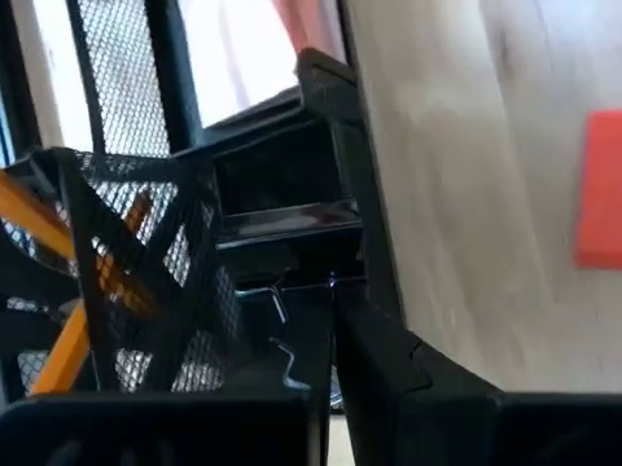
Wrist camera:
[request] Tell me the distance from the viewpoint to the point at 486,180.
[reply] The depth is 142 mm.
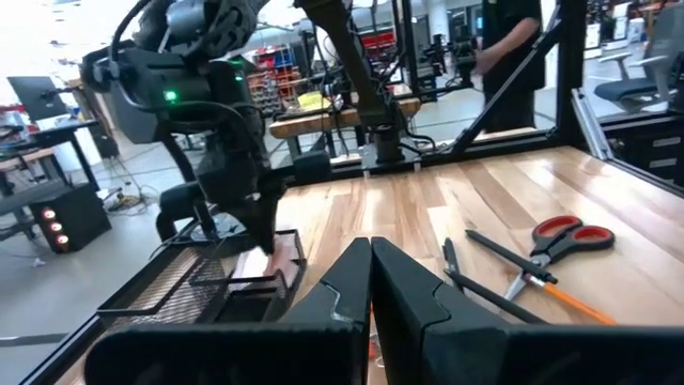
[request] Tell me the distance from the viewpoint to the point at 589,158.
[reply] The depth is 612 mm.
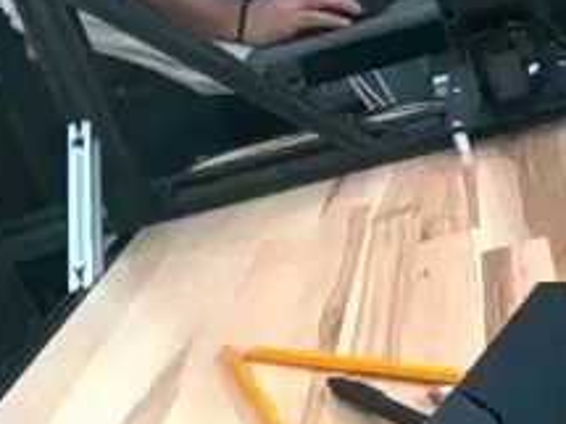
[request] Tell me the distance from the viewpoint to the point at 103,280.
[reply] The depth is 755 mm.
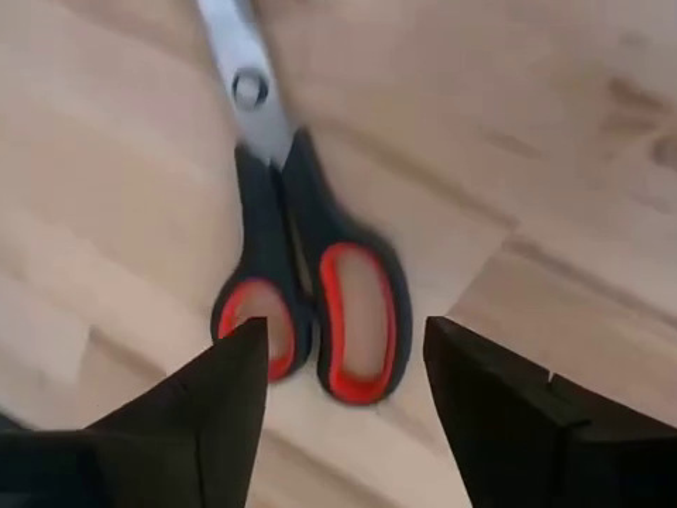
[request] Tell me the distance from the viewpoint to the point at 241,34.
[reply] The depth is 134 mm.
